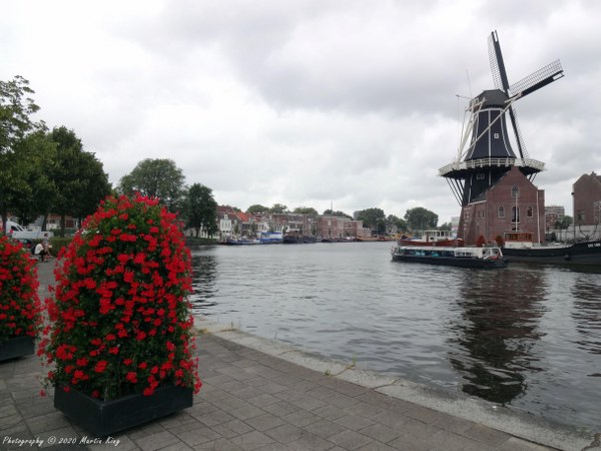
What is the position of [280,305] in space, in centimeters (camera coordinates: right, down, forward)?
(-88, 359, 1880)

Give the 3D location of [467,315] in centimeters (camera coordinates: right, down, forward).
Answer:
(672, 361, 1681)

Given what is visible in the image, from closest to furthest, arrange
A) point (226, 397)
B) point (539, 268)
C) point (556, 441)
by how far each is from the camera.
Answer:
point (556, 441)
point (226, 397)
point (539, 268)

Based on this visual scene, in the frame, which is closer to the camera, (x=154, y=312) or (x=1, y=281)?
(x=154, y=312)

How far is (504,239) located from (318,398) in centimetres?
6011

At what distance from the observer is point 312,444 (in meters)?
4.18

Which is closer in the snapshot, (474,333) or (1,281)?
(1,281)

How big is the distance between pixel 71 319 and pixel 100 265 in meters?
0.60

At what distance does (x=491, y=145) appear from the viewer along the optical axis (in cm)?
6869

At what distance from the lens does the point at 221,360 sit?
7199 mm

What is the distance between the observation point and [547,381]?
29.1ft

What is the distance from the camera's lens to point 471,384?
848 cm

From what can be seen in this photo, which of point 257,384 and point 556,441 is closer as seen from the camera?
point 556,441

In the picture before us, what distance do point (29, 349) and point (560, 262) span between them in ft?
179

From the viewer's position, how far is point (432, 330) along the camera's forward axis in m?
13.9

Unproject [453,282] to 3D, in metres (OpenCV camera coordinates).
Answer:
(11.26, 4.17, 30.77)

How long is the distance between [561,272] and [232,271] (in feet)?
102

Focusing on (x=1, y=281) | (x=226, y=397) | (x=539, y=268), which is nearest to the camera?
(x=226, y=397)

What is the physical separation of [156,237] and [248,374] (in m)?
3.02

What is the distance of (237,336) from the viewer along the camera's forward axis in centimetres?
896

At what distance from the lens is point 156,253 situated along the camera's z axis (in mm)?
4484

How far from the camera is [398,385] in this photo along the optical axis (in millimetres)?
5945

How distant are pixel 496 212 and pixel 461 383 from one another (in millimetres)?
63181
